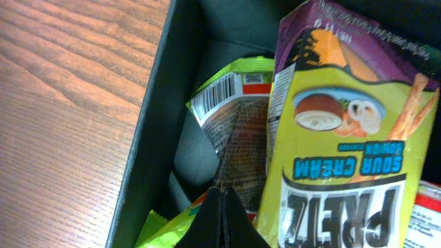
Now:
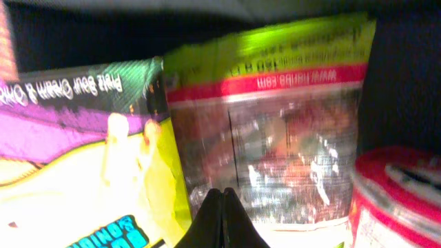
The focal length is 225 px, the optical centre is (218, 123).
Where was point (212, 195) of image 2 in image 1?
on the gripper
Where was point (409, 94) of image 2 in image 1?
out of view
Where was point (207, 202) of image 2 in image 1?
on the gripper
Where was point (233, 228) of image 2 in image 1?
on the gripper
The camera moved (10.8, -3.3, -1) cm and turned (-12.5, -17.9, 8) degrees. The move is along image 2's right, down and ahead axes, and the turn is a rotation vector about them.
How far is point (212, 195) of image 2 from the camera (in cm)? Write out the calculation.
In image 1: it moves with the camera, so can't triangulate
Estimated depth ≈ 8.4 cm
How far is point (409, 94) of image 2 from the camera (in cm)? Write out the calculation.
In image 1: out of view, so can't triangulate
Estimated depth ≈ 10.3 cm
